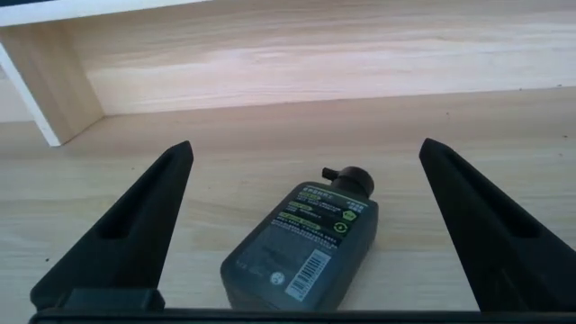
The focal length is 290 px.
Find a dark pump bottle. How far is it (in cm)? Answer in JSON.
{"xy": [289, 270], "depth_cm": 17.2}
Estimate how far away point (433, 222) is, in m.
0.252
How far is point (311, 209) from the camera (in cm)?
21.2
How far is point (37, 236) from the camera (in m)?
0.284
